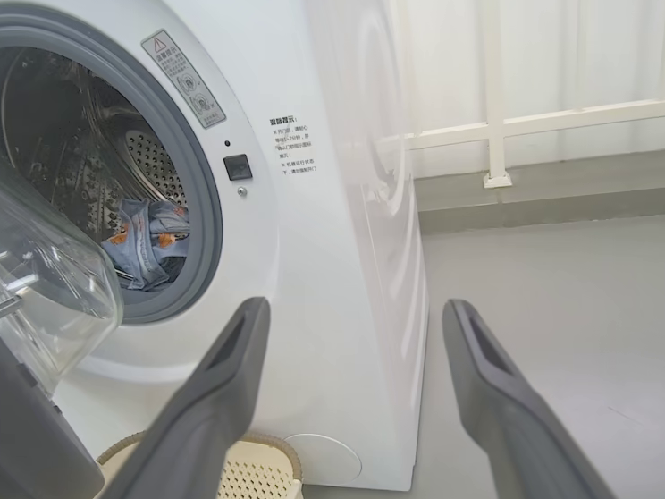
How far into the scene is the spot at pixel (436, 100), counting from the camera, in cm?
128.9 cm.

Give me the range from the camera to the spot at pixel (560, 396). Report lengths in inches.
26.3 in.

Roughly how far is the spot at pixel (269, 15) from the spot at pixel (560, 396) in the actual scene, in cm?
66.3 cm.

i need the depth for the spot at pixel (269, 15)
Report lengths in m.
0.319 m.

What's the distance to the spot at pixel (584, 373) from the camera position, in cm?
70.1 cm.

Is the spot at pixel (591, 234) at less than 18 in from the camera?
No.

